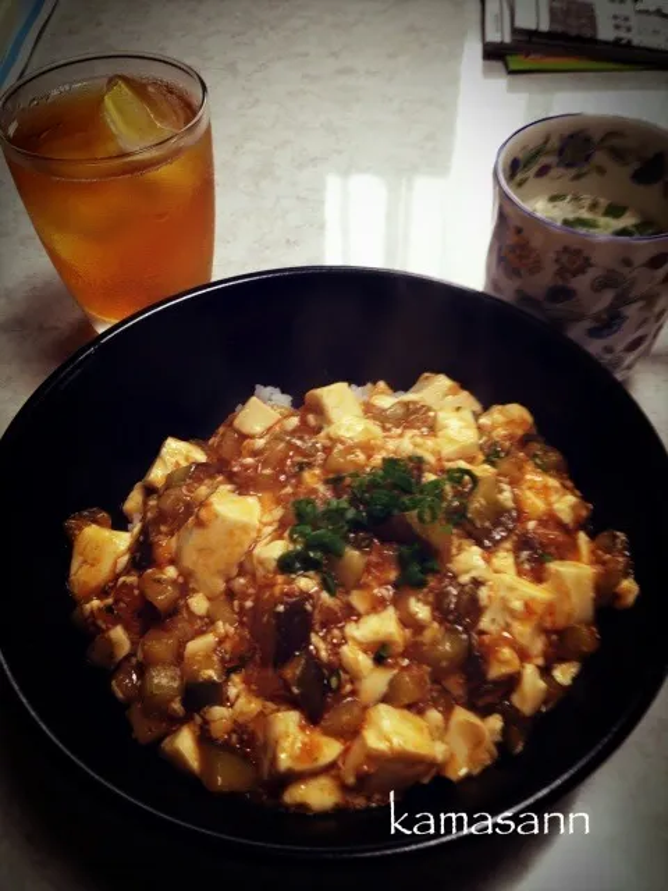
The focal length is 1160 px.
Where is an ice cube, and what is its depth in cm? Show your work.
Position in the image: (138, 114)
Endpoints: (106, 89), (167, 137)
Size in pixels = √((167 - 106)² + (137 - 89)²) = 78 px
Physical size ≈ 2.7 cm
Distance = focal length · physical size / size in pixels = 1160 · 2.7 / 78 = 40.2 cm
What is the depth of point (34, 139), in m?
0.405
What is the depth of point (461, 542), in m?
0.351
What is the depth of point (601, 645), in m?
0.338
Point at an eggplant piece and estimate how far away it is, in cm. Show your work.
Position in the image: (306, 685)
Endpoints: (299, 655), (319, 723)
Size in pixels = √((319 - 299)² + (723 - 655)²) = 71 px
Physical size ≈ 2.0 cm
Distance = focal length · physical size / size in pixels = 1160 · 2.0 / 71 = 32.7 cm
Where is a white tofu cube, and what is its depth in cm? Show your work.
Position in the image: (217, 539)
Endpoints: (194, 586), (241, 496)
Size in pixels = √((241 - 194)² + (586 - 496)²) = 102 px
Physical size ≈ 3.1 cm
Distance = focal length · physical size / size in pixels = 1160 · 3.1 / 102 = 35.3 cm
